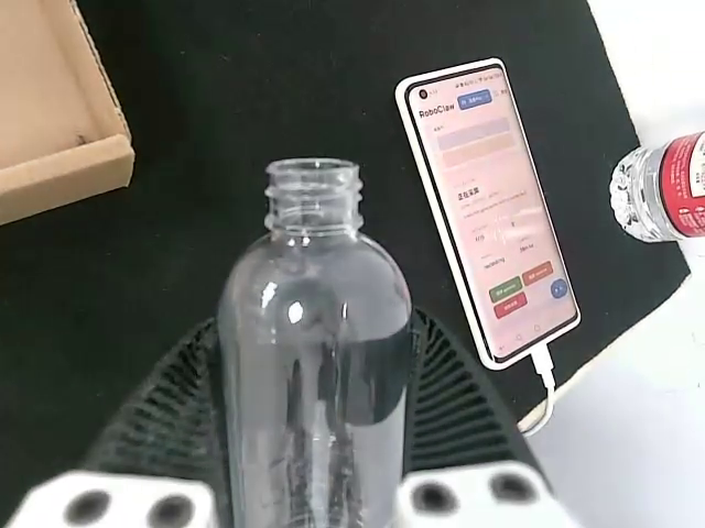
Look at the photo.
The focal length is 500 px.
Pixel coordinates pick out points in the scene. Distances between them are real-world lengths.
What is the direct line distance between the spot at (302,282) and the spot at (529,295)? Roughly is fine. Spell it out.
twenty-one centimetres
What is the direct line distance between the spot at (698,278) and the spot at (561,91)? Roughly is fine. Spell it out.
eighteen centimetres
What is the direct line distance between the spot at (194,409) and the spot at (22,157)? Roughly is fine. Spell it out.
fourteen centimetres
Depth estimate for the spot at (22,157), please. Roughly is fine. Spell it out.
nineteen centimetres
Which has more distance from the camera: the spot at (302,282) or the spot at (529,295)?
the spot at (529,295)
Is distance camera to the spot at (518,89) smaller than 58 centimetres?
yes
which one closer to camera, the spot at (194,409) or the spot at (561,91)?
the spot at (194,409)
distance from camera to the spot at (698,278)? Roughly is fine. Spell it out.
thirty-seven centimetres
